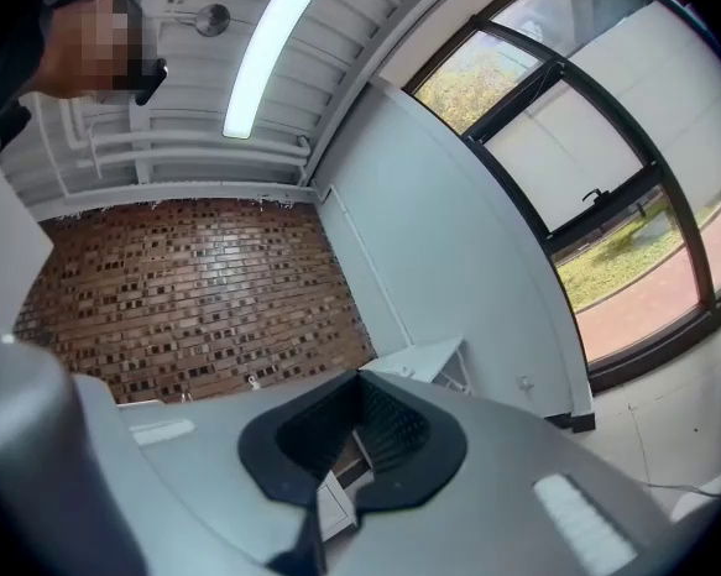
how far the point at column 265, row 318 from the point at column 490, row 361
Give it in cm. 143
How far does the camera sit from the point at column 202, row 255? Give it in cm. 109
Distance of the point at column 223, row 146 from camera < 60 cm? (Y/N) N
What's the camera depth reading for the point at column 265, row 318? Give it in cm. 121
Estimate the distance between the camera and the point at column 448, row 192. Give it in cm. 91
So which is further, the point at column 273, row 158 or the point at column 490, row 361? point at column 273, row 158
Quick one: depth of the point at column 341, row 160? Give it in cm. 149
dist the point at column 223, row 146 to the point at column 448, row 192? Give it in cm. 174
